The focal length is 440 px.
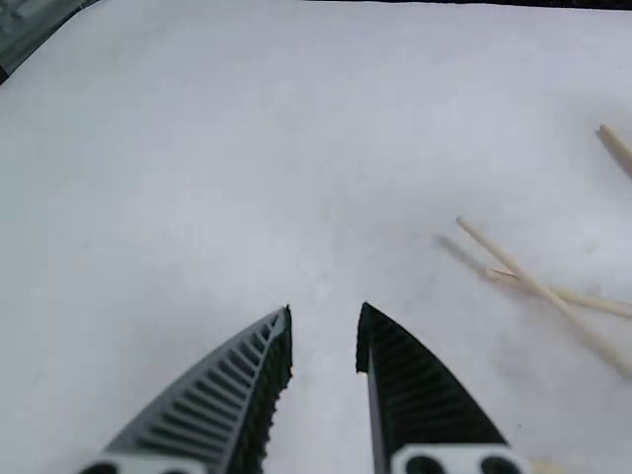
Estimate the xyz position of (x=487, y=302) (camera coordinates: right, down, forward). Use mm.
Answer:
(86, 33, 226)

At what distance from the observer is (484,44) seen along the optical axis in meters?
0.360

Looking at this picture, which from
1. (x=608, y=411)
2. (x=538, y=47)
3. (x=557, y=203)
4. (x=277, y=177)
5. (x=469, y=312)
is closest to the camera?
(x=608, y=411)

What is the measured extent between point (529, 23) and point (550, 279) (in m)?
0.250

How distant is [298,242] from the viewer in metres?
0.266

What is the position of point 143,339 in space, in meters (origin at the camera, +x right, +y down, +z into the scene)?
(-0.094, 0.055, 0.242)

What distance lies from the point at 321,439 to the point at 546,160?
0.692ft

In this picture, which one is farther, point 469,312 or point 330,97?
point 330,97

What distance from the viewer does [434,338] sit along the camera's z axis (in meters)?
0.218

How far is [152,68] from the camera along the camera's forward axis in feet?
1.348

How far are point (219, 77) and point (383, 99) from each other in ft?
0.485

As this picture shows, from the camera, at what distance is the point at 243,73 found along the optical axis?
38.5 centimetres

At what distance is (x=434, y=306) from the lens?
22.9 cm

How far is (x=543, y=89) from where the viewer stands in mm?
317

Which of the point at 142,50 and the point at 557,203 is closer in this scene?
the point at 557,203

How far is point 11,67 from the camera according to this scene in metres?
0.450

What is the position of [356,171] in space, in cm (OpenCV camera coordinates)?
(2.7, -4.3, 29.5)

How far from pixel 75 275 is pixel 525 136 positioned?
0.299 meters

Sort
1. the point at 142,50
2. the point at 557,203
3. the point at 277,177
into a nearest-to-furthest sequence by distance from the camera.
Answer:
the point at 557,203
the point at 277,177
the point at 142,50

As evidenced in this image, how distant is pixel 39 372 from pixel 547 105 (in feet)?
1.160

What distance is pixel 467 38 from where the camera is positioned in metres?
0.369

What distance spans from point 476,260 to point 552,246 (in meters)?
0.041

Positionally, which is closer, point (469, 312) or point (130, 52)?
point (469, 312)
